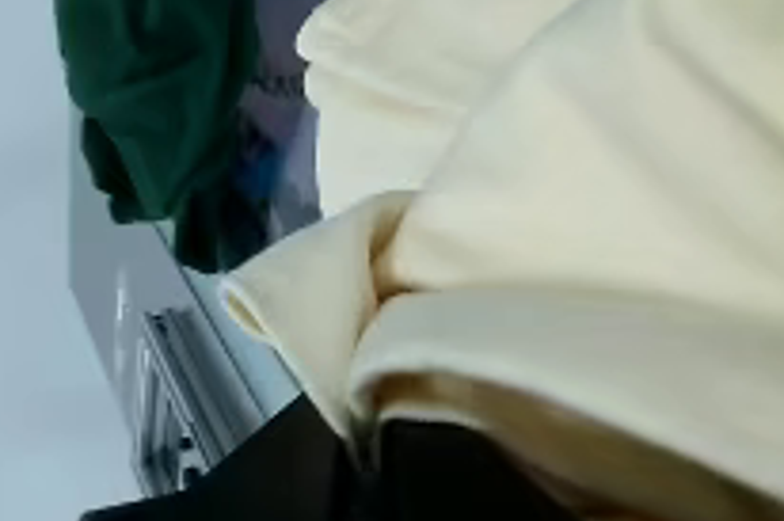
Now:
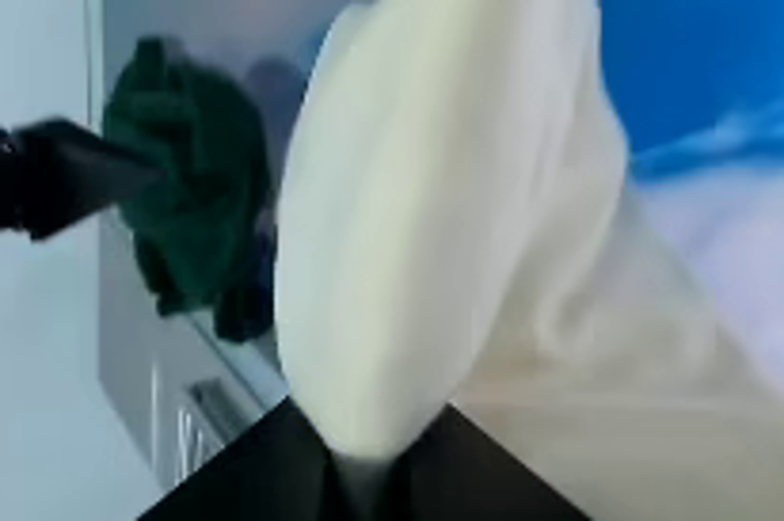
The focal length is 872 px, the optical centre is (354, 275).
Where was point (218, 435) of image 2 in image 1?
[178, 382]
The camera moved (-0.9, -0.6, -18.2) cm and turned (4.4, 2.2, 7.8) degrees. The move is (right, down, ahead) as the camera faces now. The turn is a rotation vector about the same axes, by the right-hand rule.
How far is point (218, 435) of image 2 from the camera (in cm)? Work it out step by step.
Match in image 1: (178, 382)
Lens distortion: small
Corrected for the turn = (178, 382) rotated by (-4.4, -2.2, -7.8) degrees = (161, 478)
Shift in x = 161 - 218 = -57 px
Pixels from centre = 161 - 354 = -193 px
Depth = (focal length * move right - pixels from centre * move ahead) / shift = (872 * (-0.9) - (-193) * (-18.2)) / (-57) = (-784.8 - 3512.6) / (-57) = -4297.4 / (-57) = 75.4 cm
